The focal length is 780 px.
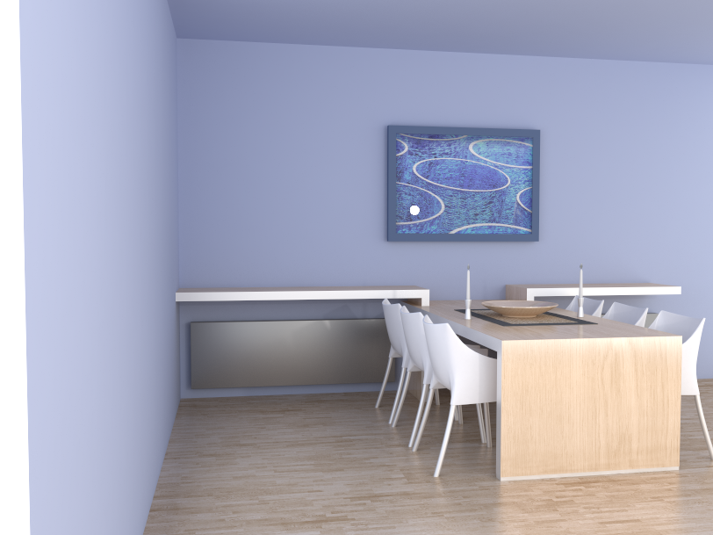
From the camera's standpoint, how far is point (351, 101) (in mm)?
6067

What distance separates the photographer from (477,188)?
619 centimetres

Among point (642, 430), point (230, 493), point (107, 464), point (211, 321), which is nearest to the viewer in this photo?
point (107, 464)

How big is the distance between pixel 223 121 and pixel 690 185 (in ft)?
12.9

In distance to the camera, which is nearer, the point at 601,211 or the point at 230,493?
the point at 230,493

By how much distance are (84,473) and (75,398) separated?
0.76 feet

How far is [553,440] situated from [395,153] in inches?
112

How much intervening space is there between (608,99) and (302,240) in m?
2.80

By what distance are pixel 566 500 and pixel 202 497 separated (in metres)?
1.72

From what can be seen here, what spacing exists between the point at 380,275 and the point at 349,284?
0.86ft

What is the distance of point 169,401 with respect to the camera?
477 centimetres

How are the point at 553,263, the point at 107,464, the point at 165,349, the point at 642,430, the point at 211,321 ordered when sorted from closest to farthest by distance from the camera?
the point at 107,464 < the point at 642,430 < the point at 165,349 < the point at 211,321 < the point at 553,263

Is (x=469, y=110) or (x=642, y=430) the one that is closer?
(x=642, y=430)

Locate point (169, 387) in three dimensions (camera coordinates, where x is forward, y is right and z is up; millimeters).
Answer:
(4780, -1141, -733)

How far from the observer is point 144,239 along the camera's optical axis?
11.2 feet

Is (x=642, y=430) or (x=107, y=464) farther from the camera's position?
(x=642, y=430)

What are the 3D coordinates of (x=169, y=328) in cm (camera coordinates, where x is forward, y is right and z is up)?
(489, -116, -38)

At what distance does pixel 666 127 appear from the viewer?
6.51 m

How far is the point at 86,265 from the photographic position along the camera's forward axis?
6.59 ft

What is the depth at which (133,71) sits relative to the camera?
308 centimetres

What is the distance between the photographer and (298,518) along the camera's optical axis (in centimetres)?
343

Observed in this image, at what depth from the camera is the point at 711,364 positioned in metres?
6.68

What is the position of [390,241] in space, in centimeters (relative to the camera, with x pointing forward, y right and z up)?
(609, 27, 21)
